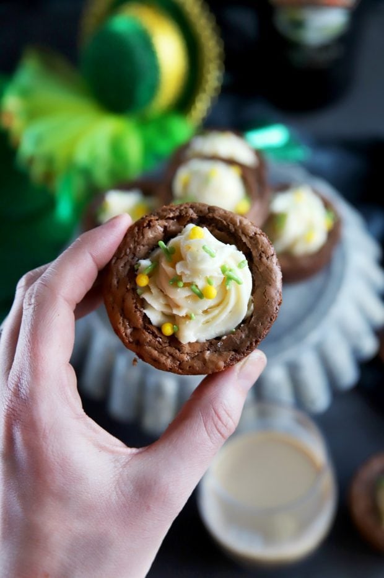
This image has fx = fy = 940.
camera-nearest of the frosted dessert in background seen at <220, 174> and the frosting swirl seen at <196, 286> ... The frosting swirl.
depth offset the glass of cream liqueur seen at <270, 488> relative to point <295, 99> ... -6 inches.
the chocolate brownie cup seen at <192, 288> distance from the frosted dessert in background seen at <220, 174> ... 7 inches.
